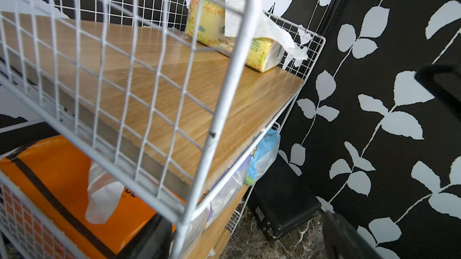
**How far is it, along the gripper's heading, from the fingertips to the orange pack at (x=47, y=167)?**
0.053 m

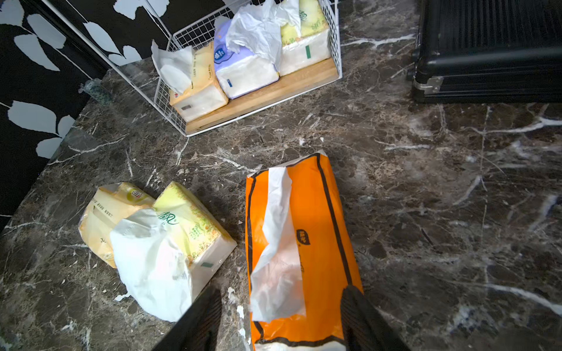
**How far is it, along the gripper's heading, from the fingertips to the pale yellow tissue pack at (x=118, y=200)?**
0.188 m

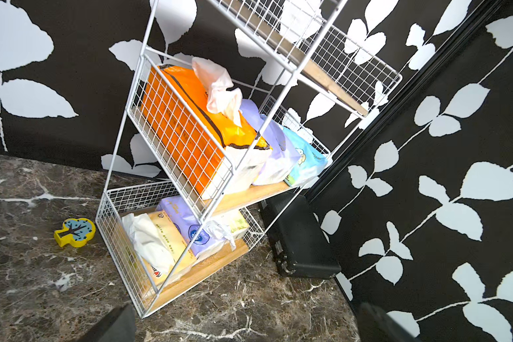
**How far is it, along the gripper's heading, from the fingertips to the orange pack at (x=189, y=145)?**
0.182 m

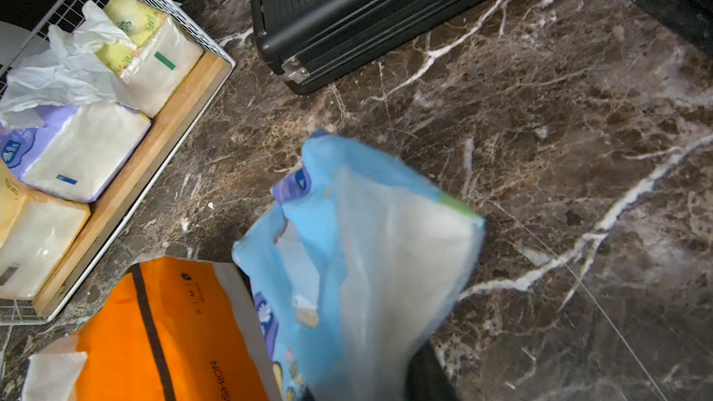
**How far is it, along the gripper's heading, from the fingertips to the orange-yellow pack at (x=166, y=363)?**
0.023 m

